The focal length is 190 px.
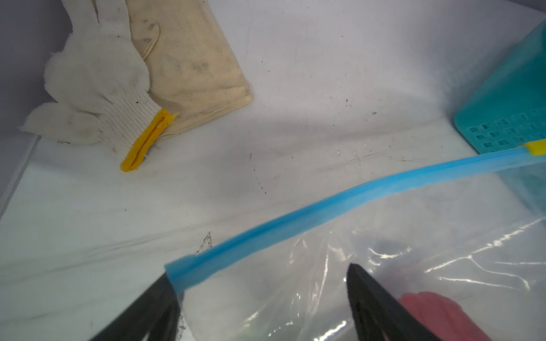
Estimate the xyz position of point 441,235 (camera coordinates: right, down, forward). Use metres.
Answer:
(0.184, 0.067, 0.204)

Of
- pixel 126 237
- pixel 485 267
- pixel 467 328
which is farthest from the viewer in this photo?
pixel 485 267

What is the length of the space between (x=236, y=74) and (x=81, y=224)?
0.202 meters

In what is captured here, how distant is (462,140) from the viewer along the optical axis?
0.227 metres

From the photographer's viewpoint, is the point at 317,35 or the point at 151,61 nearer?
the point at 151,61

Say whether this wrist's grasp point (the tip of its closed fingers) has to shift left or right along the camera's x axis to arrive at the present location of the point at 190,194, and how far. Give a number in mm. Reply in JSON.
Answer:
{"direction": "left", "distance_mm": 75}

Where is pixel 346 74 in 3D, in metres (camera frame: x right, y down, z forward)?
(0.095, -0.105, 0.231)

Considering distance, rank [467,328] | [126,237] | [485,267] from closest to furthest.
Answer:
[467,328]
[126,237]
[485,267]

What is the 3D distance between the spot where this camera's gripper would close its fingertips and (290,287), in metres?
0.106

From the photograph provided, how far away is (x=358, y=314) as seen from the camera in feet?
0.280

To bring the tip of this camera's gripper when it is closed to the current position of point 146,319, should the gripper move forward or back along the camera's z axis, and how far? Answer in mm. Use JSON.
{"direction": "back", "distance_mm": 27}

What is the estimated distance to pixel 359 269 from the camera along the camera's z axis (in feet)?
0.288

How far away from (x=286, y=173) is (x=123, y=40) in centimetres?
21.1

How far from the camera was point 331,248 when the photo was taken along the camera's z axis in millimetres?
192

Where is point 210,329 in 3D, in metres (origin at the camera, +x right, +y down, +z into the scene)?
(-0.050, 0.134, 0.169)

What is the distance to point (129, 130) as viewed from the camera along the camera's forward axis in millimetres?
177

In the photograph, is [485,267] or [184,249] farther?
[485,267]

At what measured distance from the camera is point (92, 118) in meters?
0.183

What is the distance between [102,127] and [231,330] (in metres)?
0.213

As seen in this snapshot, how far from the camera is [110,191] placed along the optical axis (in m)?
0.182

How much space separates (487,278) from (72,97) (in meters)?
0.453

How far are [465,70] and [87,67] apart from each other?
1.430 ft

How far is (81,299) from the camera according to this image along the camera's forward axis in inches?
6.46

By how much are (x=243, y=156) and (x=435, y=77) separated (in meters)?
0.257

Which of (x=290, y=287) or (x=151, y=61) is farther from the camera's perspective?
(x=151, y=61)

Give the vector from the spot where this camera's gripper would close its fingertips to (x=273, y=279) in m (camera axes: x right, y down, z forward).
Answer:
(0.006, 0.048, 0.088)

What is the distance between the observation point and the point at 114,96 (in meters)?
0.186
